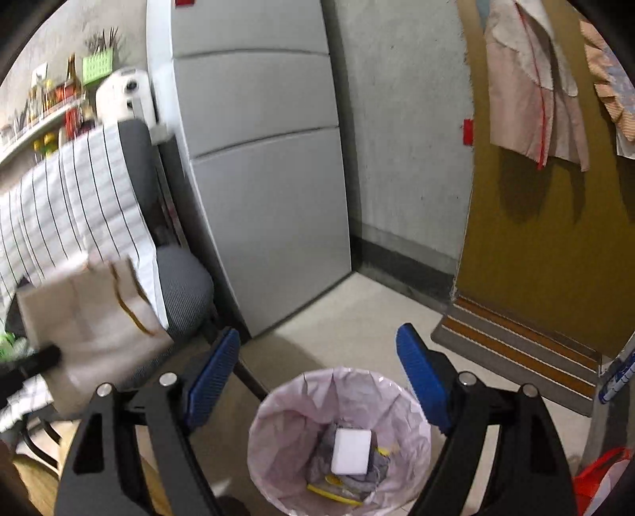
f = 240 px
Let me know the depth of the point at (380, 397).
roughly 35.5 centimetres
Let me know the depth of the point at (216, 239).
roughly 57.7 centimetres
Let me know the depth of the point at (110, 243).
roughly 40.3 centimetres
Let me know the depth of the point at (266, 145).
roughly 57.2 centimetres
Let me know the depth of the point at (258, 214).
roughly 63.6 centimetres
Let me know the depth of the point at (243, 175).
roughly 56.3 centimetres
